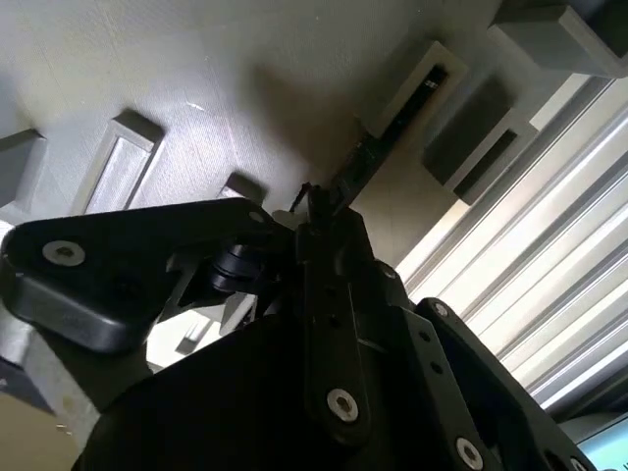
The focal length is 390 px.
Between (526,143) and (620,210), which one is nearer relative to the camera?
(526,143)

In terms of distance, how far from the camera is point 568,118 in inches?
6.41

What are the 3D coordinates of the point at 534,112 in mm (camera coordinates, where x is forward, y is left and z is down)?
(155, -89, -49)

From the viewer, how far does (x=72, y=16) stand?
0.433 ft

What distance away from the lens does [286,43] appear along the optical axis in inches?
5.46

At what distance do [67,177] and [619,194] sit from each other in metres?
0.246

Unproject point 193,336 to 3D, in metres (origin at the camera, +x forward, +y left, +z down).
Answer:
(0.211, 0.065, 0.055)

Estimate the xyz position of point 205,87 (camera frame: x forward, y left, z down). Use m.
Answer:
(0.145, 0.040, -0.055)

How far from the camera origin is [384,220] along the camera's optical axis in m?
0.173

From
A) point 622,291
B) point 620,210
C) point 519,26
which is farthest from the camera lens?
point 622,291

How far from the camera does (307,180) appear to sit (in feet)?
0.536

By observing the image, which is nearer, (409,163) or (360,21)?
(360,21)

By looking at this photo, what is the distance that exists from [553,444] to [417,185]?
110mm

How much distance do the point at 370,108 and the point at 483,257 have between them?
9.9 centimetres

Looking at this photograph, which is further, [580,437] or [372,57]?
[580,437]

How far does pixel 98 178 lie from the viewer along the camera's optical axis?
15.3cm

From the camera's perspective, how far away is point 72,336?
6.5 cm

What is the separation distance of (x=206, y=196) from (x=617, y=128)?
0.587ft

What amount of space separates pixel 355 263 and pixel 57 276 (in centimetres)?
7.4

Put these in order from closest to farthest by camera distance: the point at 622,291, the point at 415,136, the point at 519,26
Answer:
the point at 519,26
the point at 415,136
the point at 622,291

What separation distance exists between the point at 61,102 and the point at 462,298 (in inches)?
8.02

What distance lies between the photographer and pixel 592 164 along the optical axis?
0.567ft

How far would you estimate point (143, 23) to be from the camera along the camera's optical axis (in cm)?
13.4
